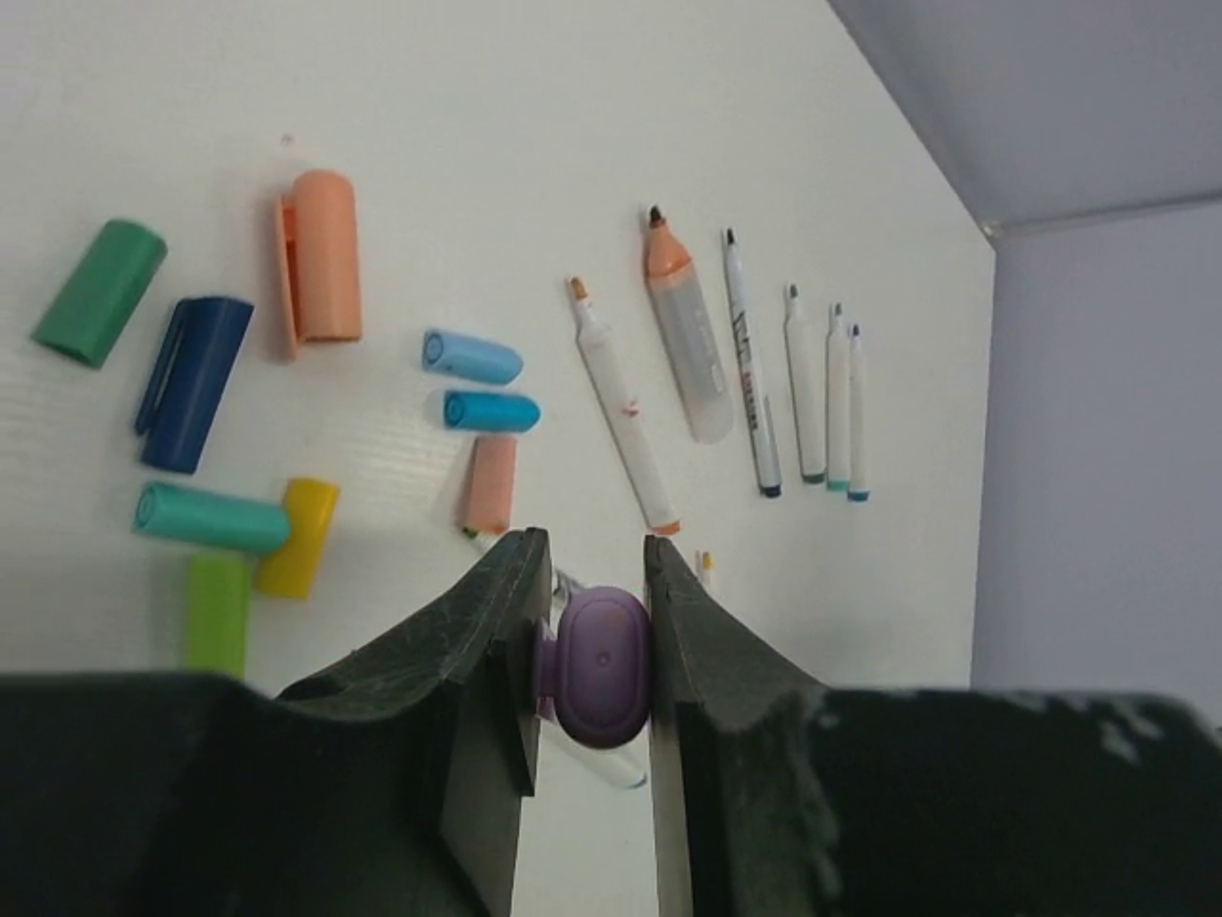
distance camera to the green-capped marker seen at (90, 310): 15 centimetres
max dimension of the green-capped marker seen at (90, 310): 3 centimetres
